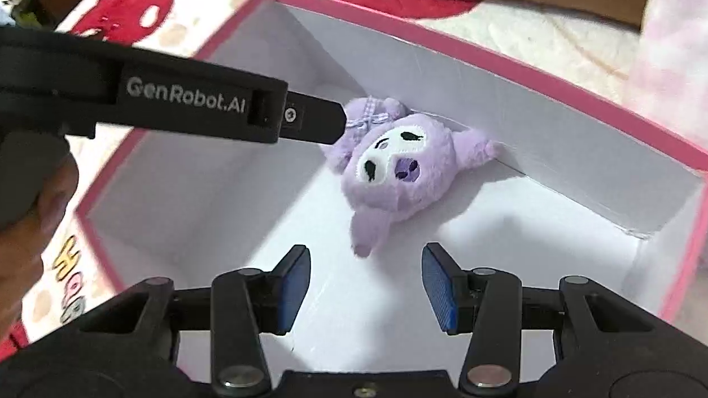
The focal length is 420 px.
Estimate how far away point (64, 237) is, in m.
0.357
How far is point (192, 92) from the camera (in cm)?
8.2
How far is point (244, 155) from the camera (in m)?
0.317
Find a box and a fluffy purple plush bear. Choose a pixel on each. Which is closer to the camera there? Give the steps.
Box: pixel (592, 190), depth ≈ 21.2 cm
Fluffy purple plush bear: pixel (407, 162), depth ≈ 24.9 cm
Compare the depths: 21.2 < 24.9
Closer: box
